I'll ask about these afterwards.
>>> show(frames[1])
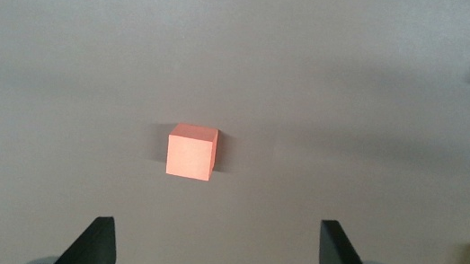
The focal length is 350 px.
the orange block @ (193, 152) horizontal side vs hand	left
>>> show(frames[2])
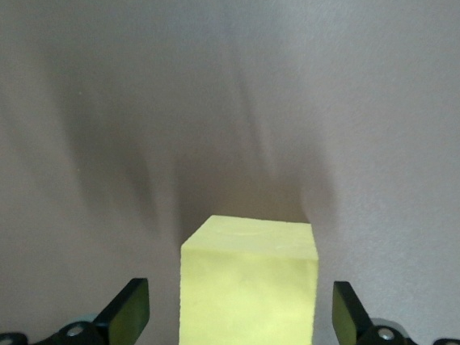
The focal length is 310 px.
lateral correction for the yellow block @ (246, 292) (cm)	0.4 to the right
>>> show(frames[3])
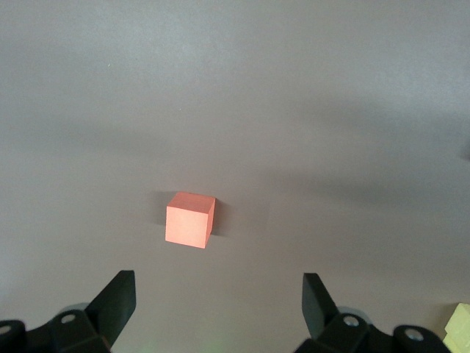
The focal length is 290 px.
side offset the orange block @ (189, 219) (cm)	6.0 to the left
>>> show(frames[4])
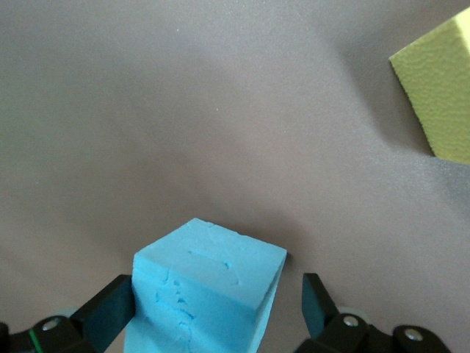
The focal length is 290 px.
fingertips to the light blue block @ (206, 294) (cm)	4.3
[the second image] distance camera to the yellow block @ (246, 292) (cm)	14.4
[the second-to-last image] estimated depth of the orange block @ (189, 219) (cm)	41.7
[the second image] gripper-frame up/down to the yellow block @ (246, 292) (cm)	1.1 up
